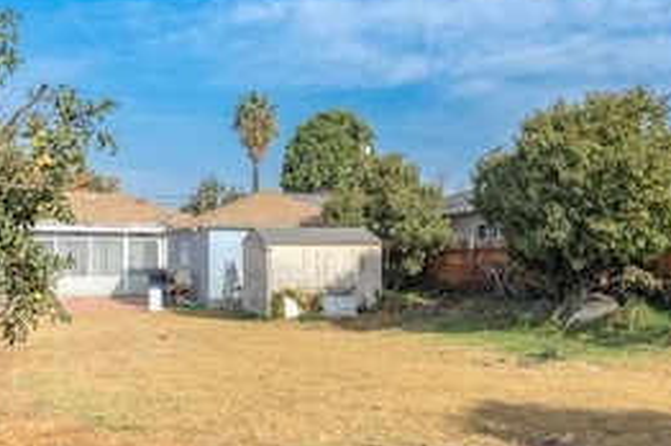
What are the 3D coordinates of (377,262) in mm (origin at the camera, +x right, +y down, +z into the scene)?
(1201, 1083, 22822)

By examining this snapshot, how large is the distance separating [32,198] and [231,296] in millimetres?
19406

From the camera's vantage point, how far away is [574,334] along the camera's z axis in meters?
14.6

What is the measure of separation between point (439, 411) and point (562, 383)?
2.38 m

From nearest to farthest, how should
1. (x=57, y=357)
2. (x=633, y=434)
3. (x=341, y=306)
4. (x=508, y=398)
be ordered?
1. (x=633, y=434)
2. (x=508, y=398)
3. (x=57, y=357)
4. (x=341, y=306)

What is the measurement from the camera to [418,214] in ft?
79.7

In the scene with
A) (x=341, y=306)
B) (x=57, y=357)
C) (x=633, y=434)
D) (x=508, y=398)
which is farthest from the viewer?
(x=341, y=306)

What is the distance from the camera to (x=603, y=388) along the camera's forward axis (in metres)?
9.21

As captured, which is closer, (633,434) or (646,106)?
(633,434)

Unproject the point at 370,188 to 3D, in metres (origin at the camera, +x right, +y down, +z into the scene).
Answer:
(1.13, -0.99, 25.70)

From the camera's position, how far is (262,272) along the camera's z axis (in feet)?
73.7

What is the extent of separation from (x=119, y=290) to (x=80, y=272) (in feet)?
5.46

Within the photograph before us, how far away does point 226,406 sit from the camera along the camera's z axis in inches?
340

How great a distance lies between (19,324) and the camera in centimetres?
757

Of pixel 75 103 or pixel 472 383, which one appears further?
pixel 472 383

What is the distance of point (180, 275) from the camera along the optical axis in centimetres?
3023

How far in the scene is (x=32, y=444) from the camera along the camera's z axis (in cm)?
704

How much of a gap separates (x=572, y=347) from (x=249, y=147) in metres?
39.8

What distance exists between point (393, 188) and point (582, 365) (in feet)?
45.4

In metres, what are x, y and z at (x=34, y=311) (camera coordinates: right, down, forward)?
(-2.38, 0.73, 7.34)

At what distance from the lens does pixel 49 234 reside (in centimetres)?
3037

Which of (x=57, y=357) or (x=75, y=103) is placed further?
(x=57, y=357)

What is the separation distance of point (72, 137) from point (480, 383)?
526cm
